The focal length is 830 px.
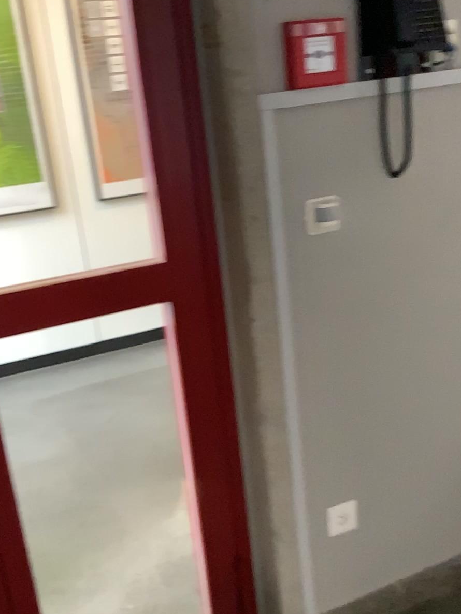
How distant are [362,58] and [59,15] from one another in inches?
111

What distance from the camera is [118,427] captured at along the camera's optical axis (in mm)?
3737

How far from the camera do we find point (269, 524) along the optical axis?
2044 millimetres

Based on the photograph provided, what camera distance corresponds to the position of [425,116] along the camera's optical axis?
79.8 inches

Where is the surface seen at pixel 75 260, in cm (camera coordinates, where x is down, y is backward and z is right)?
(-24, -446, -82)

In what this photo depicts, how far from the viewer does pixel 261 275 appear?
1868 millimetres

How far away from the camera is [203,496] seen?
6.56 ft

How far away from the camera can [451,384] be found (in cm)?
226

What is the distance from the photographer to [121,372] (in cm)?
441

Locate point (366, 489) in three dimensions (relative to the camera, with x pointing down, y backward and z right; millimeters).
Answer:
(491, -2199, 367)

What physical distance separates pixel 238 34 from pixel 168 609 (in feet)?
5.30

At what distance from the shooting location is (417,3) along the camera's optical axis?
1.83 metres

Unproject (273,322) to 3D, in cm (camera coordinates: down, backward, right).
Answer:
(4, -191, 10)

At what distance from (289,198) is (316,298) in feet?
0.84

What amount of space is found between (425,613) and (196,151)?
141cm

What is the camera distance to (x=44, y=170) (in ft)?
14.3
